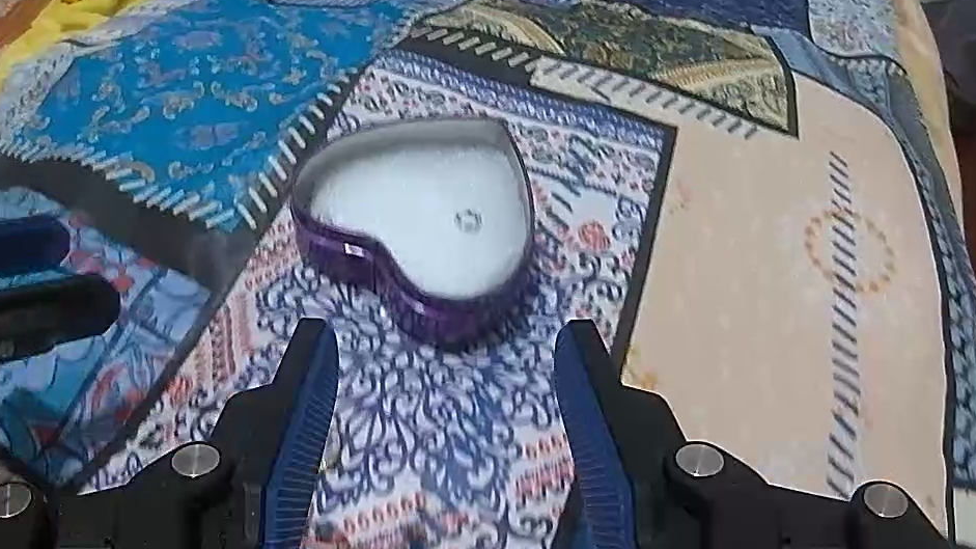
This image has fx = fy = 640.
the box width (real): 3.7 inches
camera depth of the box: 9.9 inches
